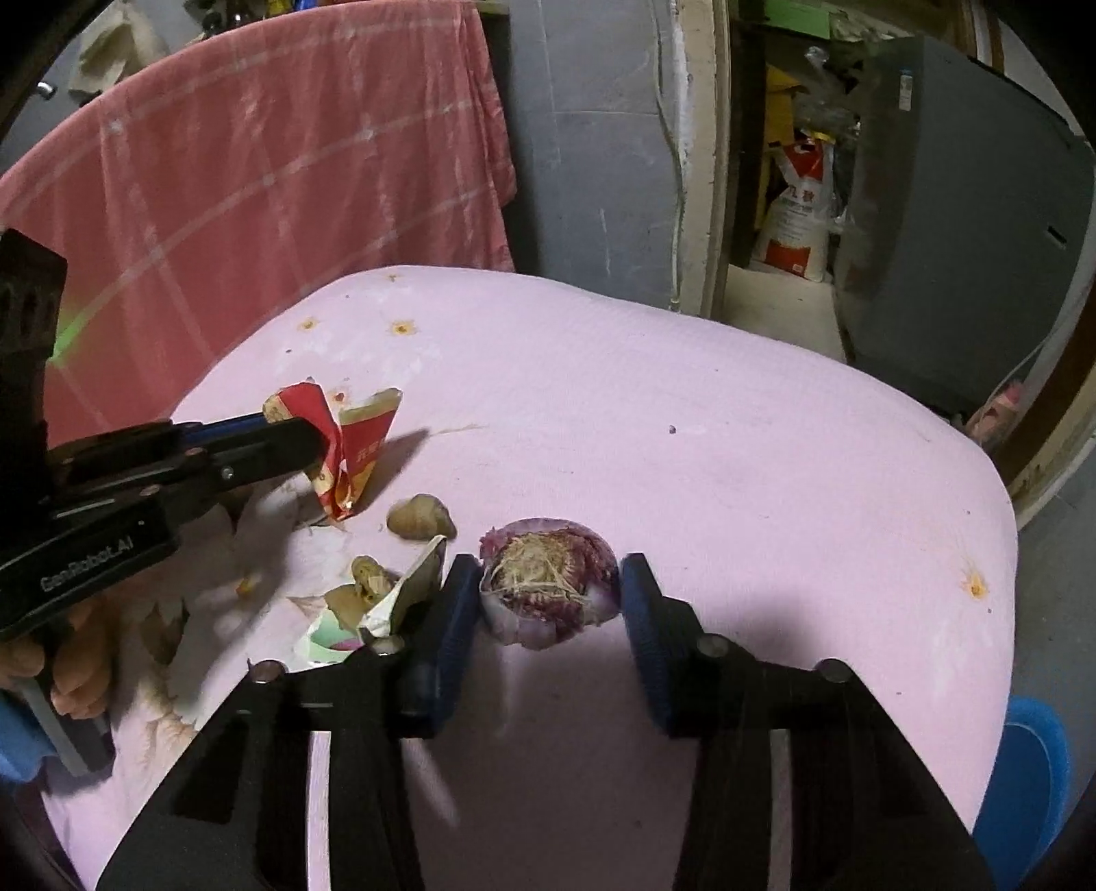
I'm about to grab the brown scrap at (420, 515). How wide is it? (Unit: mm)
around 16 mm

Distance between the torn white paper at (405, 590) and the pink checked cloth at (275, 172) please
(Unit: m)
around 0.328 m

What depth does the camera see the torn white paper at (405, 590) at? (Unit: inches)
around 3.5 in

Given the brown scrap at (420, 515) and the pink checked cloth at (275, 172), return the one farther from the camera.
the pink checked cloth

